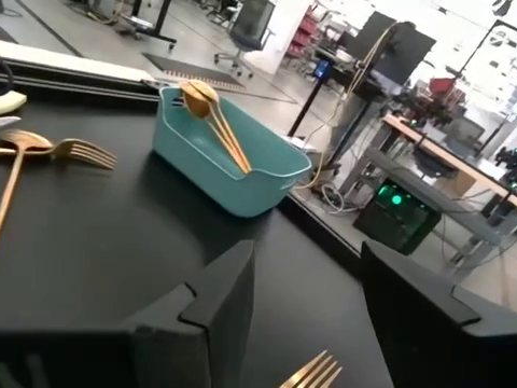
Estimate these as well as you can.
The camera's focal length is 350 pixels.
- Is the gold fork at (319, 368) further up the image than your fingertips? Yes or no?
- No.
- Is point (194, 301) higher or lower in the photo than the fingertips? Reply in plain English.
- In the photo, point (194, 301) appears lower than the fingertips.
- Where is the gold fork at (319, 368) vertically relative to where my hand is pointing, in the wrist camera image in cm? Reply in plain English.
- That's 19.8 cm down, gripper frame.
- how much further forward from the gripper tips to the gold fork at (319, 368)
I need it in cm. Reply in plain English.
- 14.1 cm or so.
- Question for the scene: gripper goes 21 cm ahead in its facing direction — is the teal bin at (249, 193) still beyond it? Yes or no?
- yes
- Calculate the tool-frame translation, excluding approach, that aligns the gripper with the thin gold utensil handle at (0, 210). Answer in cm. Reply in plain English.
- To center the thin gold utensil handle at (0, 210) on the tool axis, the gripper moves 23.4 cm left and 5.4 cm down.
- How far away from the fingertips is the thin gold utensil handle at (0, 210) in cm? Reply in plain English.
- The fingertips are 28.8 cm from the thin gold utensil handle at (0, 210).
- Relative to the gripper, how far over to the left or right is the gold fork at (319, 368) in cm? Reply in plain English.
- Probably 2.7 cm right.
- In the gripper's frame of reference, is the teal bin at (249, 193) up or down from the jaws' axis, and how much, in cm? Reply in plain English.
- In the gripper's own frame, the vertical correction needed to align with the teal bin at (249, 193) is 8.9 cm down.
